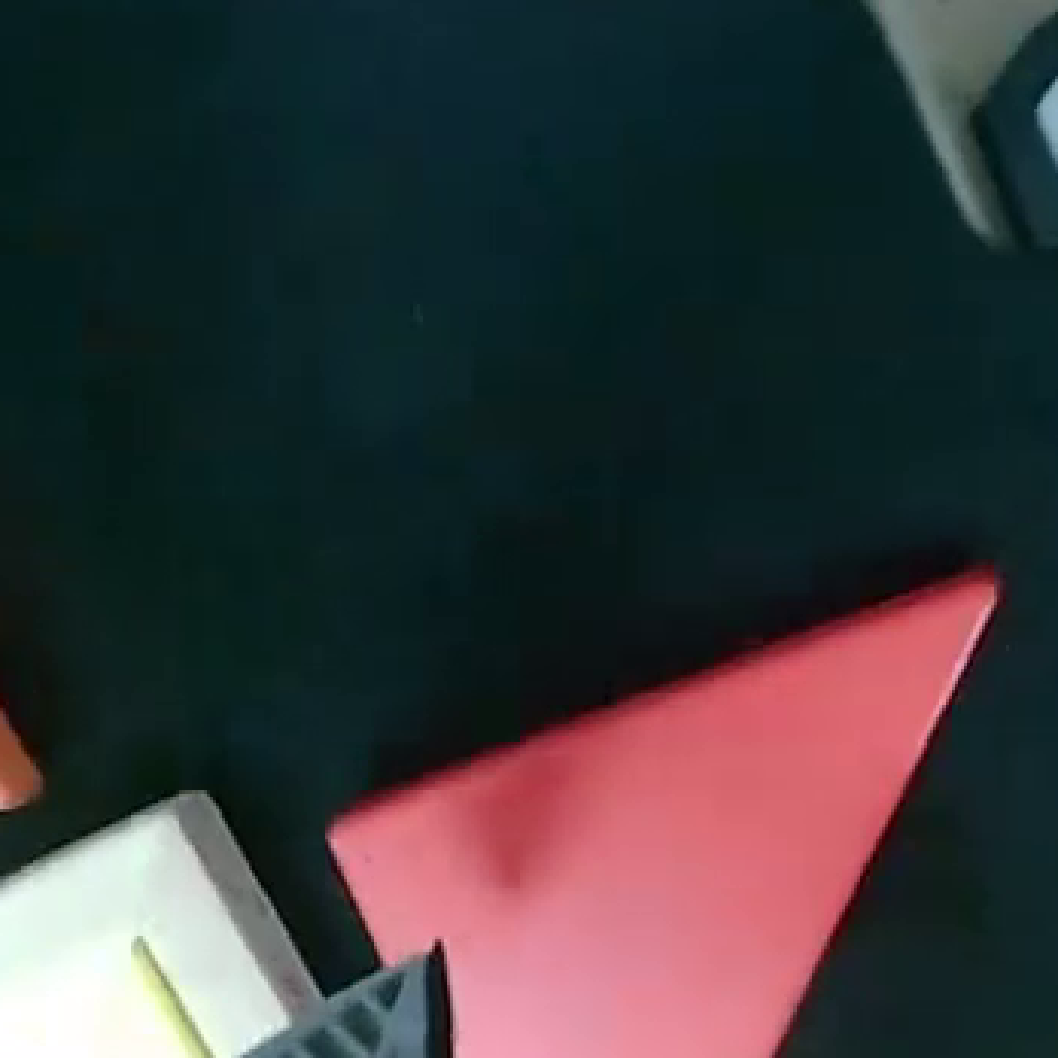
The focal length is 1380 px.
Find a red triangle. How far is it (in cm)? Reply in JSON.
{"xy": [633, 877], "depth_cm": 14.3}
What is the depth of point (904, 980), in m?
0.142
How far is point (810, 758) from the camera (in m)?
0.135
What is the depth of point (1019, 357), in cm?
11.9
